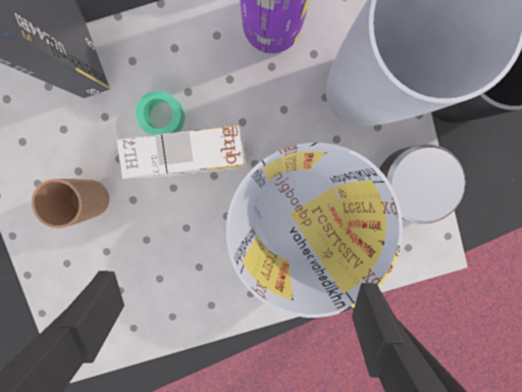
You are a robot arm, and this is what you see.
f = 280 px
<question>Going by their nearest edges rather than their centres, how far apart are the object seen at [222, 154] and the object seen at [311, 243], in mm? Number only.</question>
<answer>7</answer>
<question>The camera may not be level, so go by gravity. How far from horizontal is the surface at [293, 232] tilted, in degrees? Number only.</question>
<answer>0</answer>
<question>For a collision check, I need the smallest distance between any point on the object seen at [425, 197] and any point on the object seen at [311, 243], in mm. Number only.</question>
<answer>29</answer>
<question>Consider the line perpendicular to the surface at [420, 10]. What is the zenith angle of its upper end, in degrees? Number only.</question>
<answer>87</answer>
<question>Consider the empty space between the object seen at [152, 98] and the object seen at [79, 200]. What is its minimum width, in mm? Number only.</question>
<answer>81</answer>
